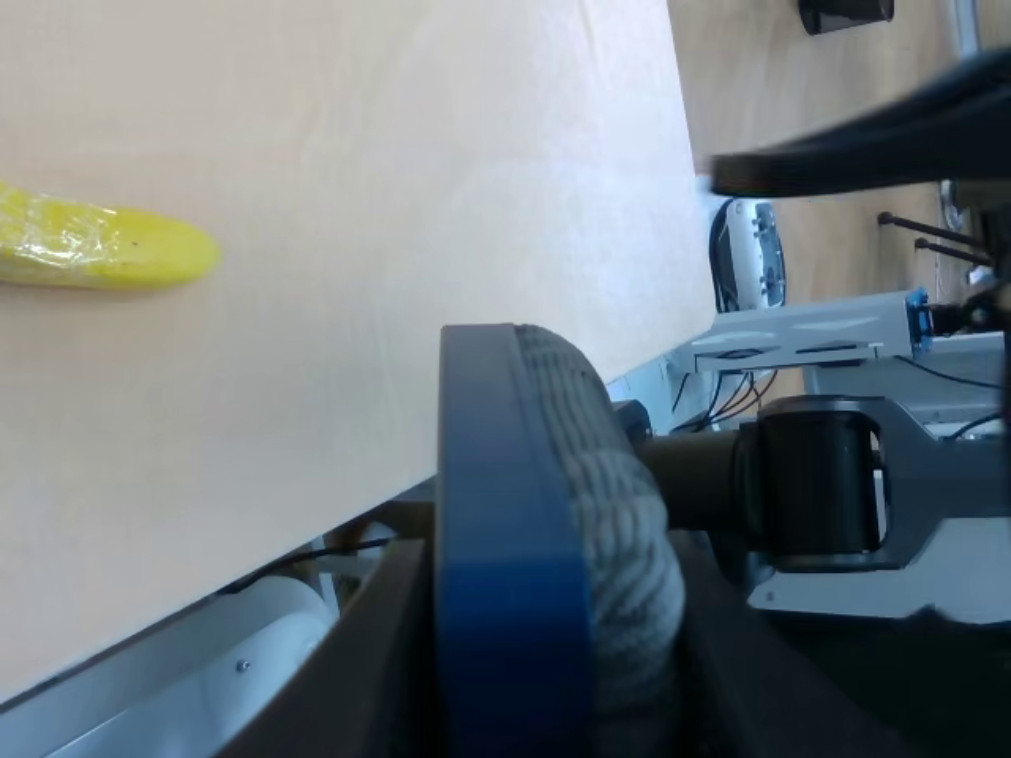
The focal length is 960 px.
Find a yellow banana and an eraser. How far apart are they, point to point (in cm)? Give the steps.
Yellow banana: at (95, 253), depth ≈ 36.7 cm
Eraser: at (522, 521), depth ≈ 9.2 cm
Offset across the image ≈ 16.9 cm
Depth offset = 36.7 - 9.2 = 27.5 cm
Distance = √(offset across the image² + depth offset²) = √(16.9² + 27.5²) = 32.3 cm
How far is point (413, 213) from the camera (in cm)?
54.3
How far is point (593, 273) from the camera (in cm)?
69.1
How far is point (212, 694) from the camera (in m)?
0.542
